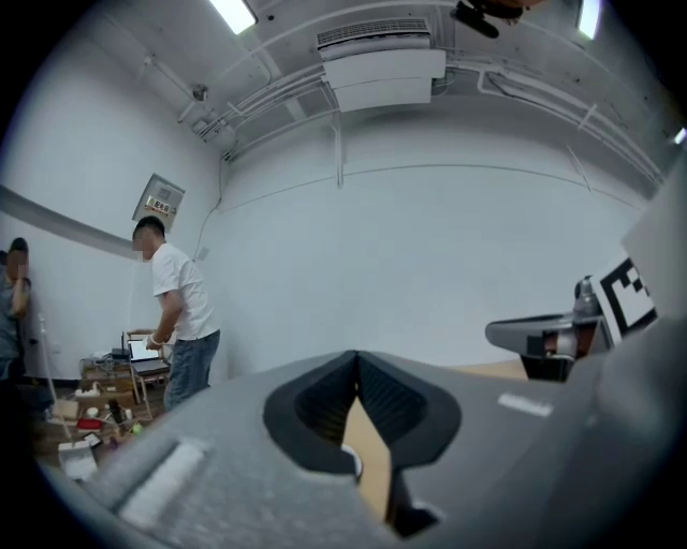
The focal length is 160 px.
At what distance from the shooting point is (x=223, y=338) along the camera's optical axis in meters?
1.26

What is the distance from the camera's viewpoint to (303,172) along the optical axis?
53.38 inches

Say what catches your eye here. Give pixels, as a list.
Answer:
- white T-shirt (191, 287)

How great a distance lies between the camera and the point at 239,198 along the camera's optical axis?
5.261 feet

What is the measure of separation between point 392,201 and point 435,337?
906 mm

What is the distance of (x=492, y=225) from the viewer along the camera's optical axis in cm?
80.4

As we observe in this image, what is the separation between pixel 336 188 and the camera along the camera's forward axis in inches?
47.28

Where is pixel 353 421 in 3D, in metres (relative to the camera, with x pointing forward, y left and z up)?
(0.373, -0.017, -0.433)

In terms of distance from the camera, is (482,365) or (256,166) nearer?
(482,365)

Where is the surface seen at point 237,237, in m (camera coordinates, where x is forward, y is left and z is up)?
(1.458, 1.129, 0.372)

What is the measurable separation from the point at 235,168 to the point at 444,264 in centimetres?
278.8

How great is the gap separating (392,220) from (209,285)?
192.0 centimetres

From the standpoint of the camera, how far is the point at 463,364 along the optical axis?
718 mm

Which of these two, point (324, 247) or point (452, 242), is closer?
point (452, 242)

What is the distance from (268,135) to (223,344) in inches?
96.44

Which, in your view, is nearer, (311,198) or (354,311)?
(354,311)

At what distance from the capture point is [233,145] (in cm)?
162.2

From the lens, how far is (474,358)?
27.63 inches
